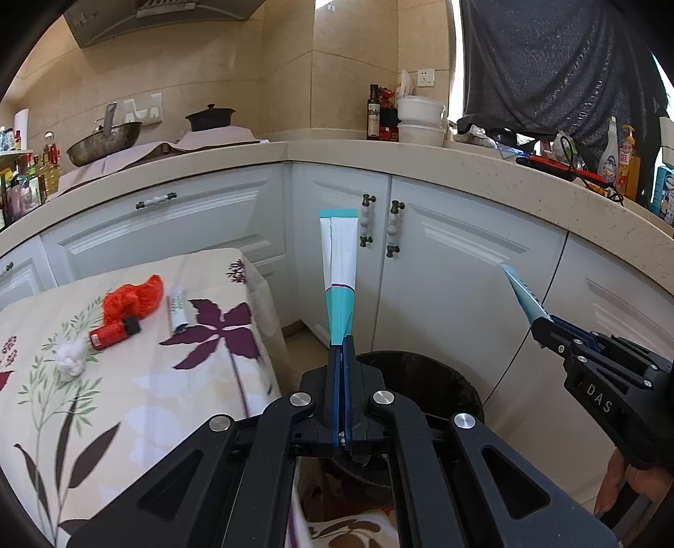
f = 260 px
Estimate the real-world distance between the crumpled orange bag at (x=135, y=297) and the white cabinet doors at (x=442, y=270). Answer in meters.
0.485 m
What is the depth value of the white cabinet doors at (x=442, y=270)? Answer in meters.
0.455 m
what depth is the flattened tube at (x=339, y=270) at
Answer in meters.
0.135 m
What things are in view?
A flowered tablecloth, a red bottle, a small tube, an orange-red bundle, a white crumpled wad, a black bin, white cabinets, a counter with a pan, a lidded pot and bottles, and two black grippers.
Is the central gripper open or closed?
It looks closed.
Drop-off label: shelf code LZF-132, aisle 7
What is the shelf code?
LZF-132
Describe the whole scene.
This is a kitchen with white cabinets under a curved beige counter holding cookware, bottles and containers. In front is a table with a flowered cloth and a few small items, with a dark bin beside it. A black gripper reaches in from the bottom, and a hand holds another one marked DAS at the right.
